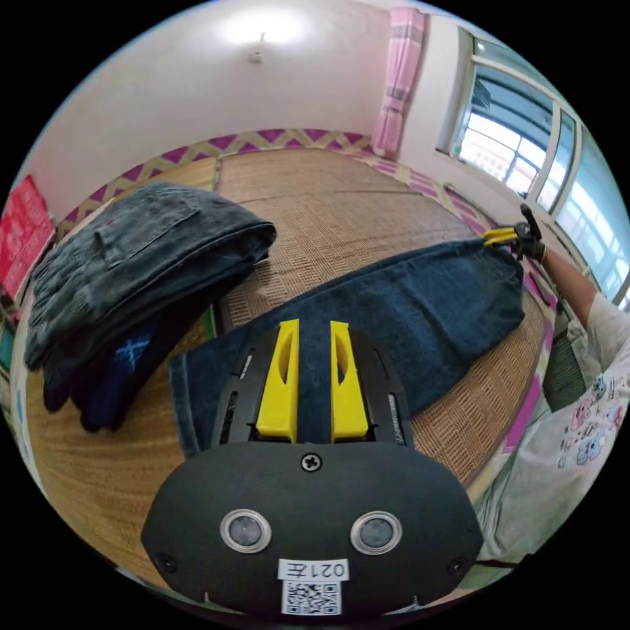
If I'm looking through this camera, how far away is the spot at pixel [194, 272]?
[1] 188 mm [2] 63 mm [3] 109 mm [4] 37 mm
[1]
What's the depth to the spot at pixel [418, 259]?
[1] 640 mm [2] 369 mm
[2]
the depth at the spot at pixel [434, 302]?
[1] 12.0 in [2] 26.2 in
[1]
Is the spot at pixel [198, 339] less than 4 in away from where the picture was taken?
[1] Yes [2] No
[2]
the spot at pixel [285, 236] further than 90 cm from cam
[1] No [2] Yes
[1]
